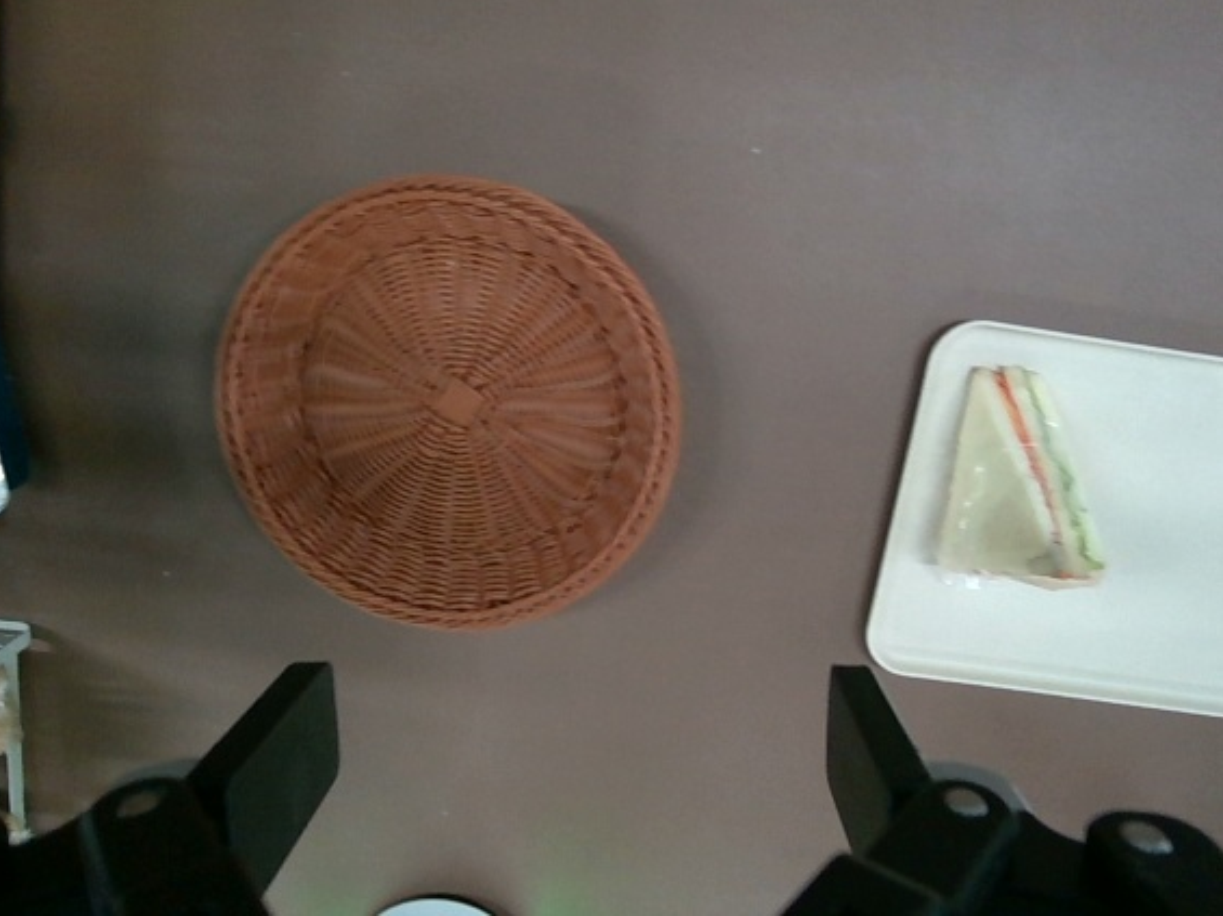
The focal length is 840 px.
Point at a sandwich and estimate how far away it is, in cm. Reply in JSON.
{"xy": [1014, 507], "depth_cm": 59.1}
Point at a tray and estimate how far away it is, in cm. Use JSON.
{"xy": [1189, 548], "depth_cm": 60.2}
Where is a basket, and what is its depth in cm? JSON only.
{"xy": [453, 406], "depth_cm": 56.9}
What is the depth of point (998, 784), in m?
0.648
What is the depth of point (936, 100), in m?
0.534
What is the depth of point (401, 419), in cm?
57.2
